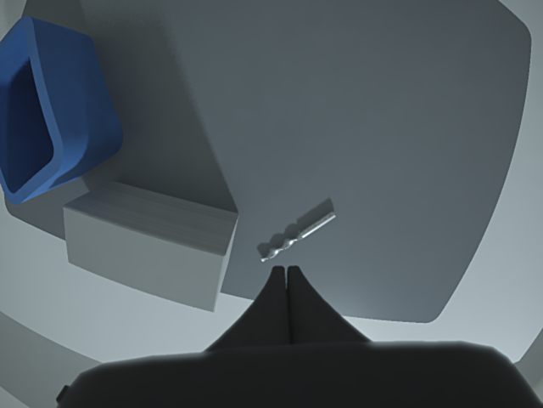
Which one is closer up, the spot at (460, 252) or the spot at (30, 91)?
The spot at (30, 91).
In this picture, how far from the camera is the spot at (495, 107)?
Approx. 0.153 meters.
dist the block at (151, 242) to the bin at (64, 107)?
Approx. 0.091 meters.
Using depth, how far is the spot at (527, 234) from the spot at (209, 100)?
Approx. 0.338 meters.
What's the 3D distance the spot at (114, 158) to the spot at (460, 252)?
Approx. 0.299 meters.
